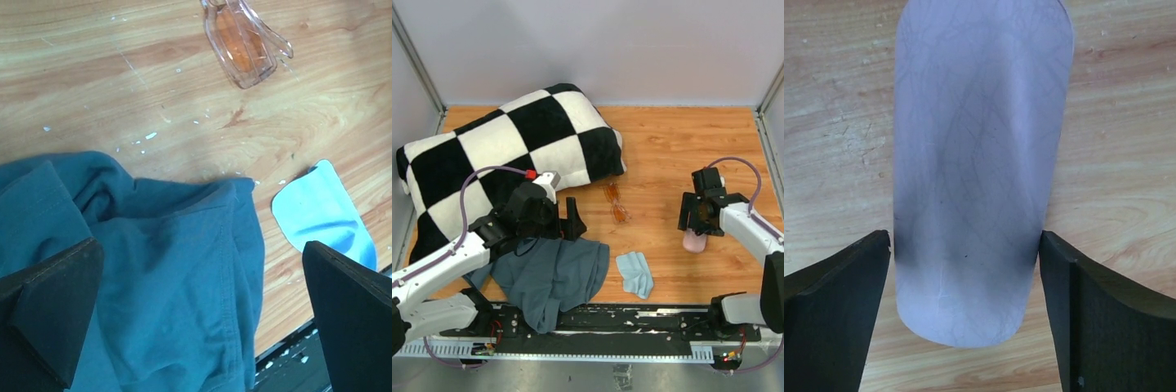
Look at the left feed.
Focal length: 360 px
L/R offset to the teal garment at (177, 271) from the tips? Use m. Use signs: + is right.
-0.016
How far must the jaws travel forward to reach the level of the teal garment at (177, 271)? Use m.
0.030
